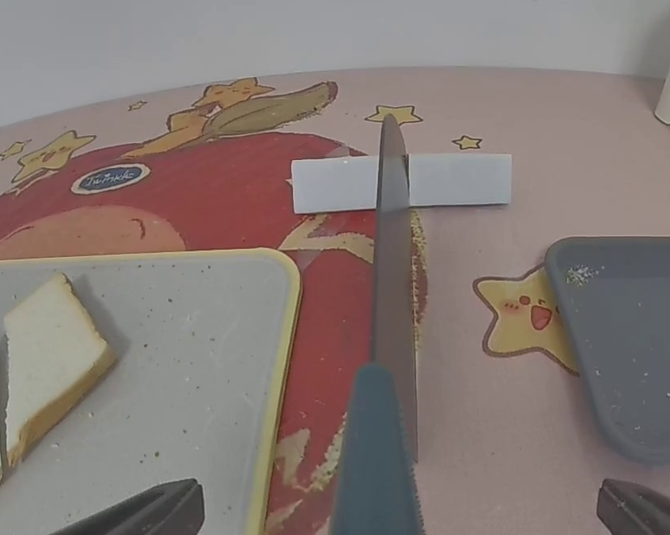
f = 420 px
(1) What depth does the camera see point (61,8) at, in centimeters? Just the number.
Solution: 35.9
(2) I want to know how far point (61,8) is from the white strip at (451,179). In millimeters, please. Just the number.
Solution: 437
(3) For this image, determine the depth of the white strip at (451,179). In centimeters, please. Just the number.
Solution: 21.0
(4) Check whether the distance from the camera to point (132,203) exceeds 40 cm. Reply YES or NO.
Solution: NO
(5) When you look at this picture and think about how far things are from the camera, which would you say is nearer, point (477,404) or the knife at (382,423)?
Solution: knife at (382,423)
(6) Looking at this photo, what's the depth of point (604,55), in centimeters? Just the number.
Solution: 34.8
